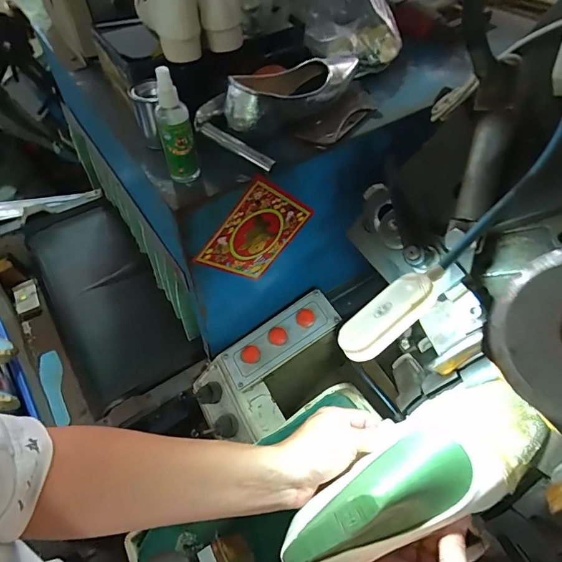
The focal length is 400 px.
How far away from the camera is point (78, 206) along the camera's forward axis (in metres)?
1.158

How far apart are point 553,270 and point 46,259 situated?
4.041 feet

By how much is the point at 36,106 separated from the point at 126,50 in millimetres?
1001

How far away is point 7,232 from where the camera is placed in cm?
109.0

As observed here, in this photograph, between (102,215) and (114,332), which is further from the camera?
(102,215)

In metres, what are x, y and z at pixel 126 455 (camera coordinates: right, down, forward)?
(-0.141, 0.159, 0.367)

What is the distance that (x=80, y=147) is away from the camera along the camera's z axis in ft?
3.324

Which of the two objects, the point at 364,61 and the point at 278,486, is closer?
the point at 278,486

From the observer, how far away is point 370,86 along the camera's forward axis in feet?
2.245

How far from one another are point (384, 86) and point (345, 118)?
134 millimetres

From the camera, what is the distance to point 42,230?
43.65 inches

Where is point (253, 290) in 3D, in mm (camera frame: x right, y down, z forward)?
(-49, 17, 724)

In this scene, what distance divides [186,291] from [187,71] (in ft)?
1.094

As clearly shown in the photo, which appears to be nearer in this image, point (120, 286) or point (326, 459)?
point (326, 459)

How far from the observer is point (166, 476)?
0.369 m

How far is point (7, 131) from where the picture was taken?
1.665m

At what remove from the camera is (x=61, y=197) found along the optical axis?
3.898 feet

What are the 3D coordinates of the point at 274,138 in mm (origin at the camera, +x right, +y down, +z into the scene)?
(-9, -207, 583)

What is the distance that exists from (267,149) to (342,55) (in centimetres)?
20.2

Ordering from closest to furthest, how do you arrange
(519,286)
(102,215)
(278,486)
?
(519,286) < (278,486) < (102,215)

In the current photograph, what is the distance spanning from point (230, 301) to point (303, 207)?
208mm

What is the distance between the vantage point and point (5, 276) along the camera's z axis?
1097 millimetres

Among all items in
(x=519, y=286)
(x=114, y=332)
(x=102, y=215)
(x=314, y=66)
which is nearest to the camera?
(x=519, y=286)
